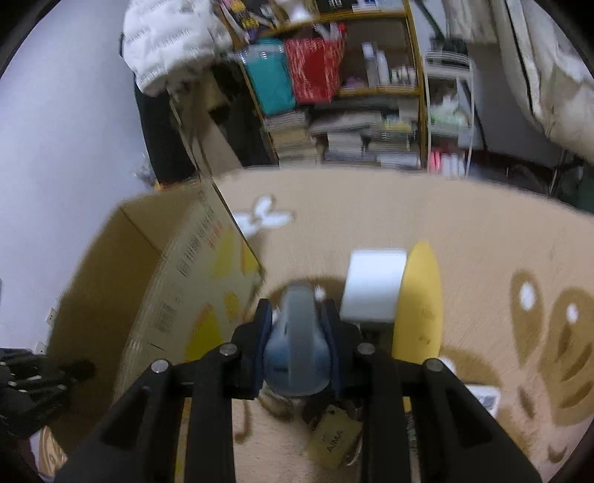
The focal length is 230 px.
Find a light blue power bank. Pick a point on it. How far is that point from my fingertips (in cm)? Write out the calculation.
Where the fingertips would meet: pixel (298, 310), depth ≈ 12.9 cm
Light blue power bank: pixel (297, 345), depth ≈ 8.3 cm
Ahead = object depth − fingertip depth = 8.3 − 12.9 = -4.6 cm
Right of the fingertips ≈ -0.1 cm
Down from the fingertips ≈ 0.2 cm
Total distance = √(ahead² + right² + down²) = √((-4.6)² + (-0.1)² + 0.2²) = 4.6 cm
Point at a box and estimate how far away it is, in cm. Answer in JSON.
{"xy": [178, 297], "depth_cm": 11.9}
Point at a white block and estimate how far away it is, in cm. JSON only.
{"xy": [373, 286], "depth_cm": 16.9}
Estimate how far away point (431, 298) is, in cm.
15.5
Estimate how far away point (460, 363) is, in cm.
12.7
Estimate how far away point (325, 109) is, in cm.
86.0
